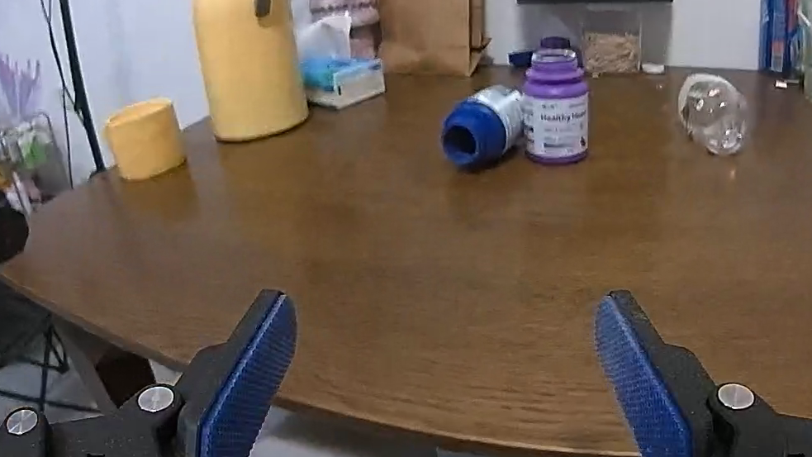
To slide the yellow jug away from the centre of the photo, which side of it should you push on, right or left?
Answer:
right
Starting at the middle of the photo, does the path to the yellow jug head towards or away from the left border?
Answer:
towards
To move the purple bottle seen at (557,96) off the picture by the shortest route, should it be slid right or left?
Answer:
right
If the robot must leave behind whichever item appears nearer the top of the photo, which of the purple bottle seen at (557,96) or the yellow jug does it take?
Answer:
the purple bottle
